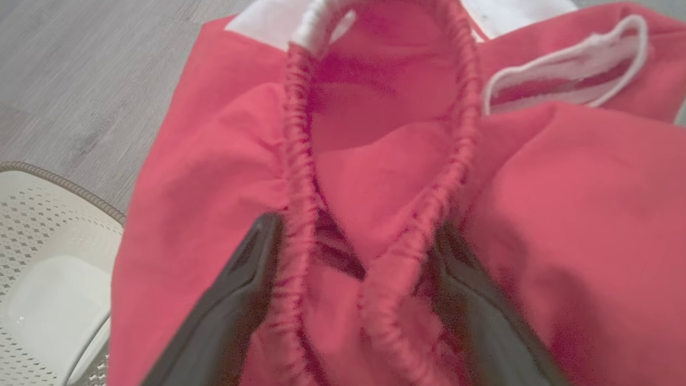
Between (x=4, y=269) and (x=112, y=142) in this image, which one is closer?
(x=4, y=269)

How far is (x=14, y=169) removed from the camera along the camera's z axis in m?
0.452

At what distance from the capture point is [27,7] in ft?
2.841

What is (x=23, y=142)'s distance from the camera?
27.24 inches

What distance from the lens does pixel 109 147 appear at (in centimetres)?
67.0

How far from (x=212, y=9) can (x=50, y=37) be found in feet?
1.273

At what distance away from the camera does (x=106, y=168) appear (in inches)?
25.62

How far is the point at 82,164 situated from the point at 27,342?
0.315m

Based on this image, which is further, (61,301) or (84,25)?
(84,25)

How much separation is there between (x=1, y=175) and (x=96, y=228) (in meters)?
0.134

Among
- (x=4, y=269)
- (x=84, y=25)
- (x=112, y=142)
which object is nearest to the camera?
(x=4, y=269)

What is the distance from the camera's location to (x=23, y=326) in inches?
19.65

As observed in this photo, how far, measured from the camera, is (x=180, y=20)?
792 mm

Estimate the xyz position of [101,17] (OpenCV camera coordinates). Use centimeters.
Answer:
(-56.3, -41.0, 82.2)

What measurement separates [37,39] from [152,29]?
11.39 inches

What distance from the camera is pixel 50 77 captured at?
0.757 metres

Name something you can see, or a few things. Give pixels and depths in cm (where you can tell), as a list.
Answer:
- wooden floor [63,21]: 82.9 cm
- elastic waistband [298,153]
- garment [612,219]

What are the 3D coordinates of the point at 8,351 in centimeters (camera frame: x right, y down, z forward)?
(-43.8, 20.7, 45.5)
